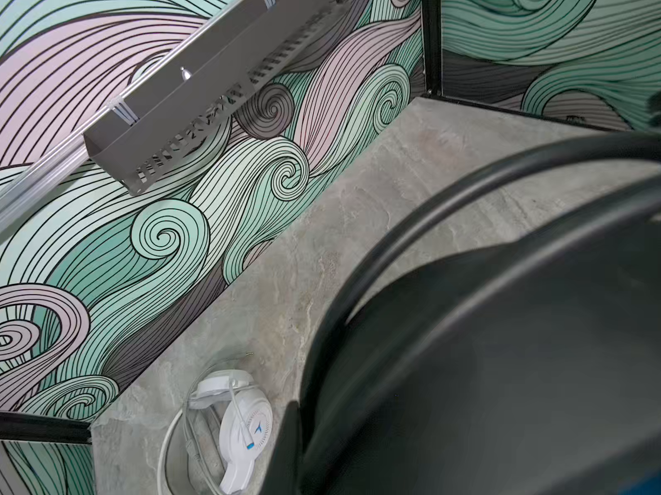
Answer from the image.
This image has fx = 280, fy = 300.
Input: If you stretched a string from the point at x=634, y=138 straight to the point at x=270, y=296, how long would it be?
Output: 58.4 centimetres.
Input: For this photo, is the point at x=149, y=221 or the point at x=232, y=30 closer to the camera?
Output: The point at x=232, y=30.
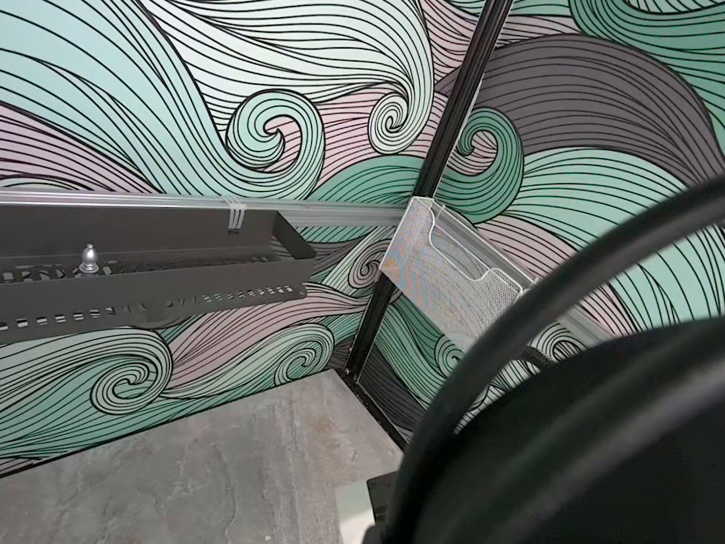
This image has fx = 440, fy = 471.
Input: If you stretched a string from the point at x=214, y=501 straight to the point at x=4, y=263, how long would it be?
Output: 42.0 centimetres.
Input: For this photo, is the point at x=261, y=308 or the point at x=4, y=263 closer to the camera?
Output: The point at x=4, y=263.
